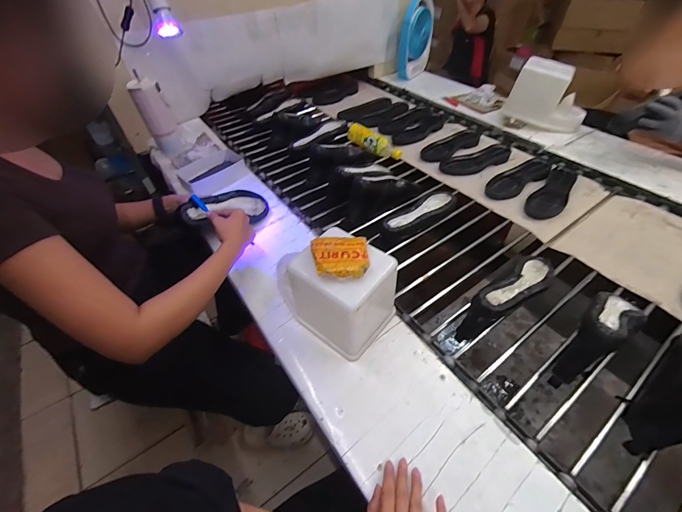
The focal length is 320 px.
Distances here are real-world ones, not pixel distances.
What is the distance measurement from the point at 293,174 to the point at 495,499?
94.7 centimetres

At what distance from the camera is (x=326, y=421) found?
1.692 feet

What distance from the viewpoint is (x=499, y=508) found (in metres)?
0.43

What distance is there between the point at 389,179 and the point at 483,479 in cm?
68.5

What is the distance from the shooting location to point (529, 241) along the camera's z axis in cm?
82.4

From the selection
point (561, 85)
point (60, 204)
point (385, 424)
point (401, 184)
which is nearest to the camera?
point (385, 424)

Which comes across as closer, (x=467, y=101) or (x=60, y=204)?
(x=60, y=204)

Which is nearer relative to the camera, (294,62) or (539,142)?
(539,142)

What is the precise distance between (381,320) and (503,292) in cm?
25.1

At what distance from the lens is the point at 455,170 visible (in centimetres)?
103.5

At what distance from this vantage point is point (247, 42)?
111.7 centimetres

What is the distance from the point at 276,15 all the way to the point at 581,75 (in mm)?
1893

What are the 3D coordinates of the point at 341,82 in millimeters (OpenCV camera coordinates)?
(1, -830, 1525)

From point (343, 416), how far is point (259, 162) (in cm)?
90.1

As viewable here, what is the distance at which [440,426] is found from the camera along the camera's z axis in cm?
50.2

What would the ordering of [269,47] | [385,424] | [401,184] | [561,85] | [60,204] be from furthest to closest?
[269,47]
[561,85]
[401,184]
[60,204]
[385,424]

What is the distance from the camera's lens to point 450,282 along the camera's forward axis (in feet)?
2.42

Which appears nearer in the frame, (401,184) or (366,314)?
(366,314)

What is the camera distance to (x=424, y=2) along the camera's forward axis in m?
1.36

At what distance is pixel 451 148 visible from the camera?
1.11 m

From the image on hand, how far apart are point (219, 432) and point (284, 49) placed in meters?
1.50

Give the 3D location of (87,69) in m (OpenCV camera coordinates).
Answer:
(-0.560, -0.413, 0.704)

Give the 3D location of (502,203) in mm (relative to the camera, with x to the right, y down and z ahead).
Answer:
(464, -151, 917)
